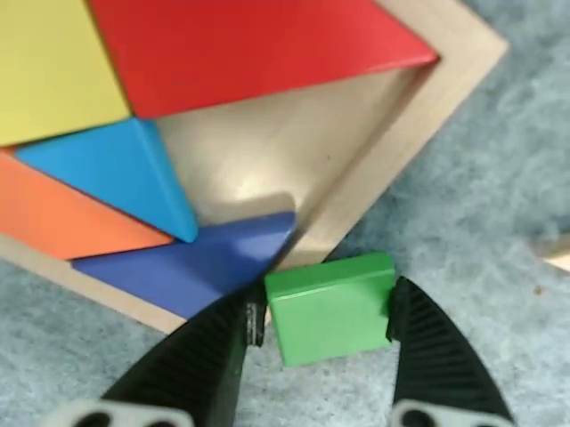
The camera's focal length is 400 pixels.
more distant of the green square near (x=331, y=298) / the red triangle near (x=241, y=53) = green square
